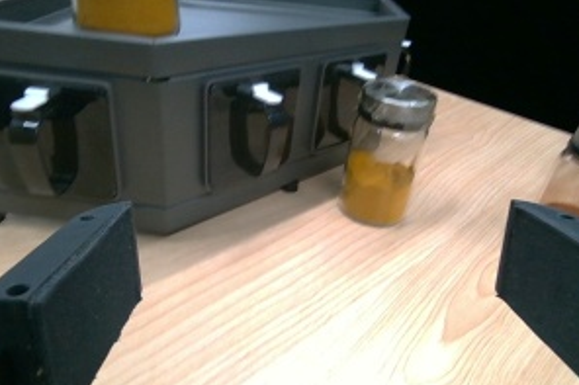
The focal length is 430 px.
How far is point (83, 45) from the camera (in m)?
0.238
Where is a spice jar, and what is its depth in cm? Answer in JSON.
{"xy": [398, 102], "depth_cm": 29.6}
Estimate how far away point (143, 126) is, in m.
0.266
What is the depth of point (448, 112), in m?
0.617
